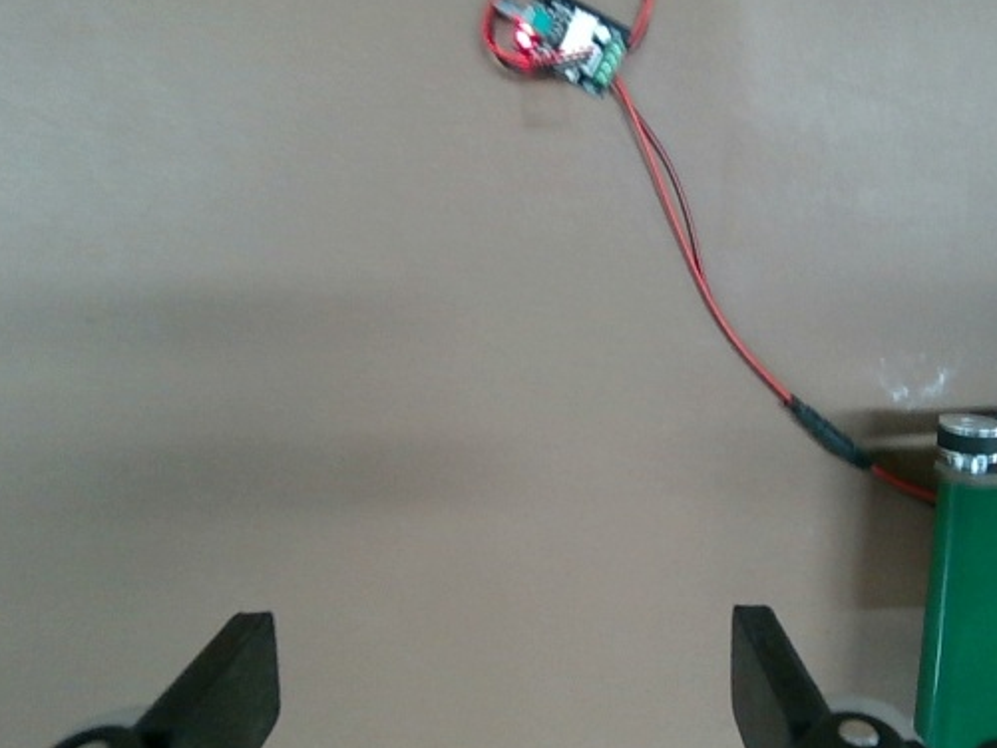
Relative to the jaws and in their own frame, the small circuit board at (576, 38) is 19 mm right, 185 mm up and 219 mm forward.
